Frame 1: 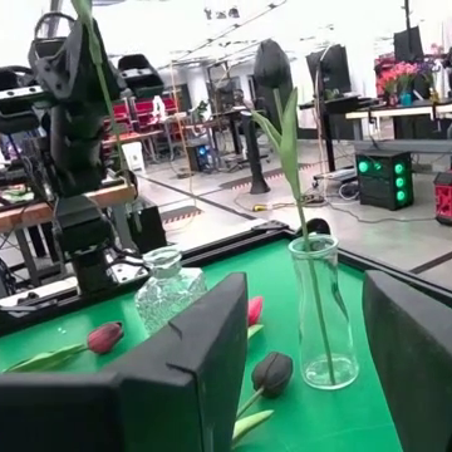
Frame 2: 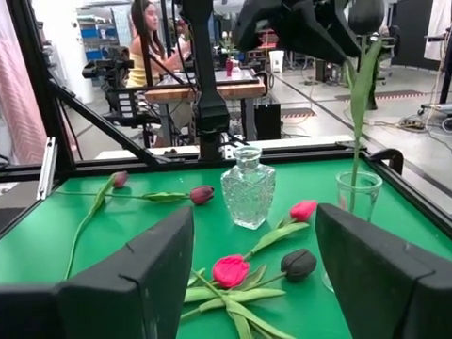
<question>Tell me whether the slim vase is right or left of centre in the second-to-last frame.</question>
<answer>Right.</answer>
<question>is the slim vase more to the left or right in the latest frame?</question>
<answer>Right.</answer>
